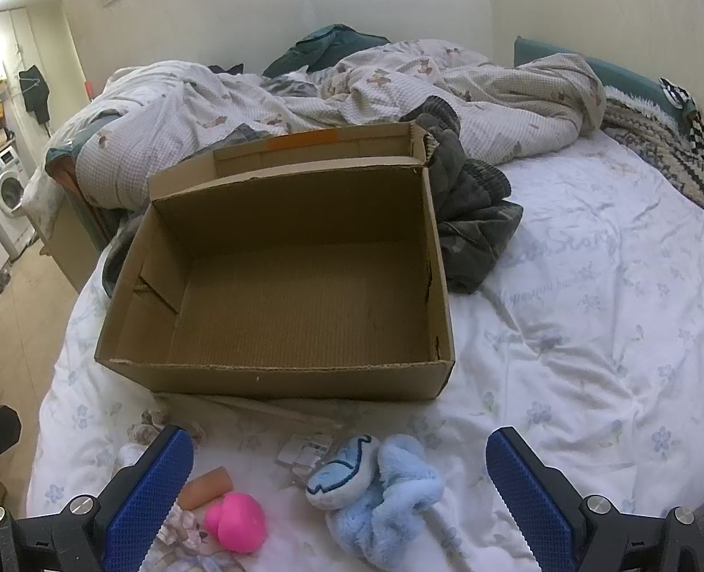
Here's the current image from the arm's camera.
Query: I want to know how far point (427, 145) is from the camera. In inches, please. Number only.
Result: 12.0
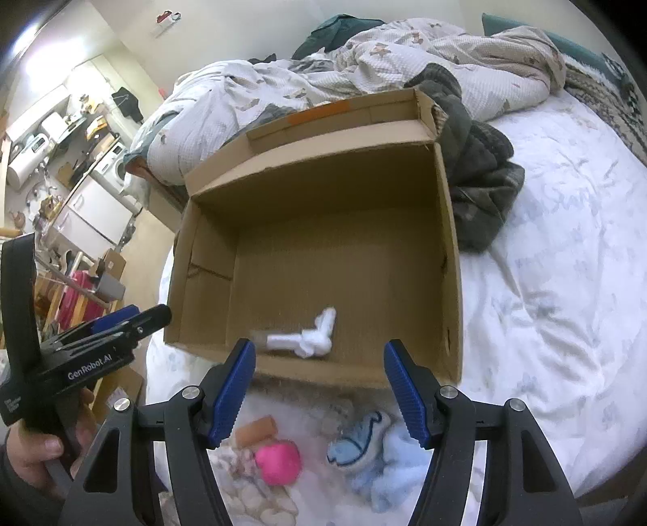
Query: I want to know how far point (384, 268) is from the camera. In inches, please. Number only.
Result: 10.3
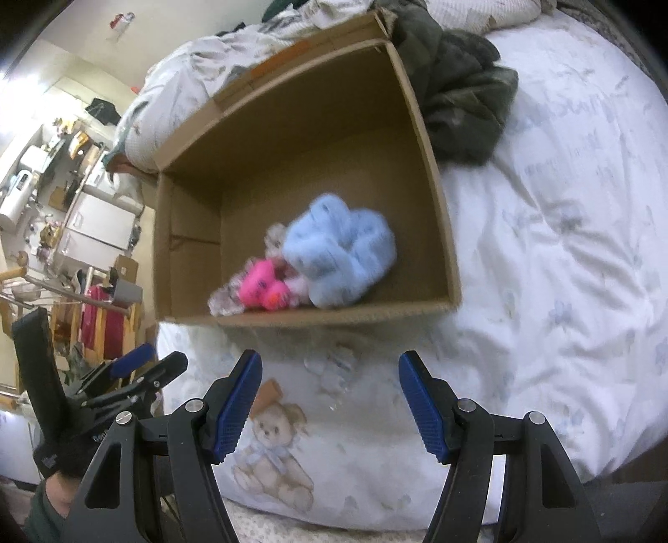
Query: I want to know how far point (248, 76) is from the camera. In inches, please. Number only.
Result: 10.6
